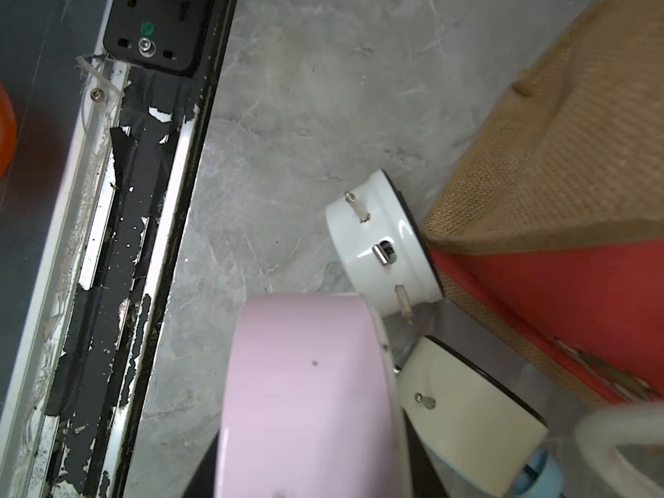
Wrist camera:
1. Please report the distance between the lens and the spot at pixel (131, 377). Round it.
~0.25 m
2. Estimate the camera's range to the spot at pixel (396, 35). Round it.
~0.29 m
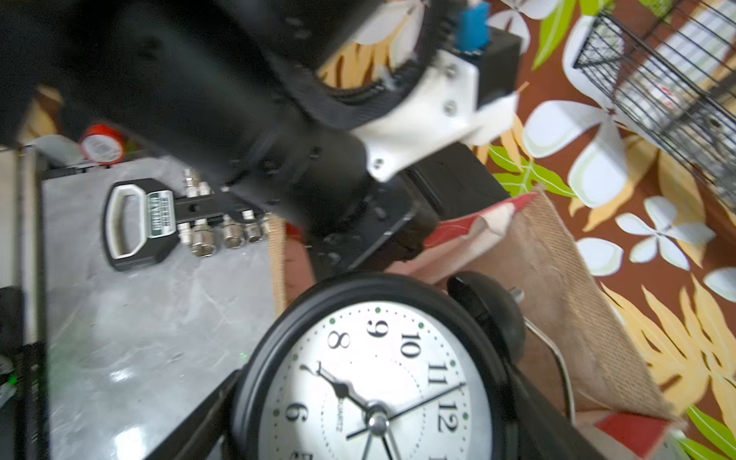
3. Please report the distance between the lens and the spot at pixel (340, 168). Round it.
~0.13 m
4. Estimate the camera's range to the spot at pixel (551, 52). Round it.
~0.46 m
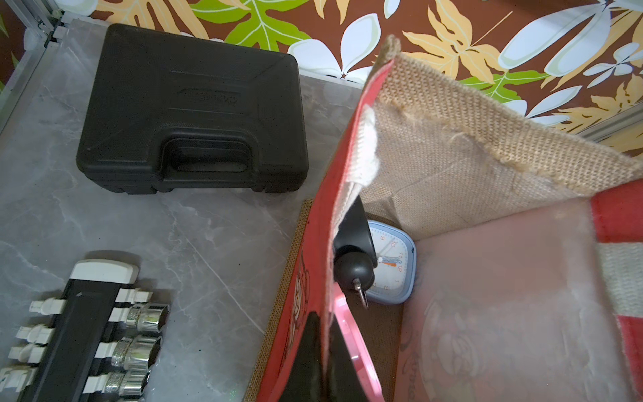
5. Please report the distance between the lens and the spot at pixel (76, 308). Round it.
~0.21 m
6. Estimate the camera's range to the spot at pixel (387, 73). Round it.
~0.11 m
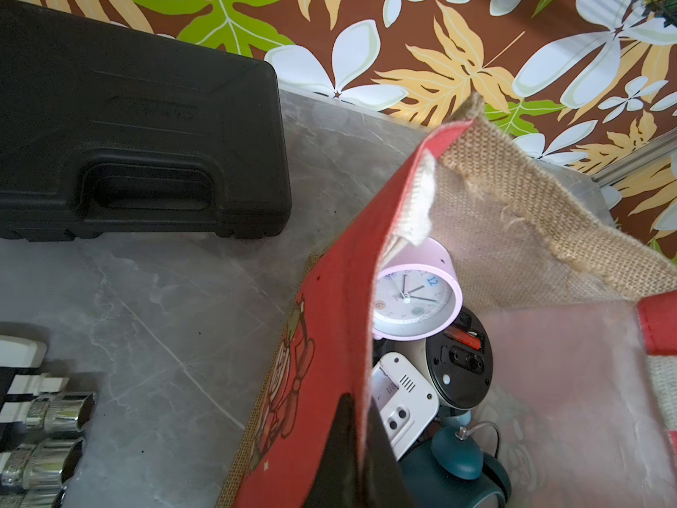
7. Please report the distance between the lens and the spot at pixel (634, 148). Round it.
~0.62 m
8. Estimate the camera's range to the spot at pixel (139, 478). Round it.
~0.23 m
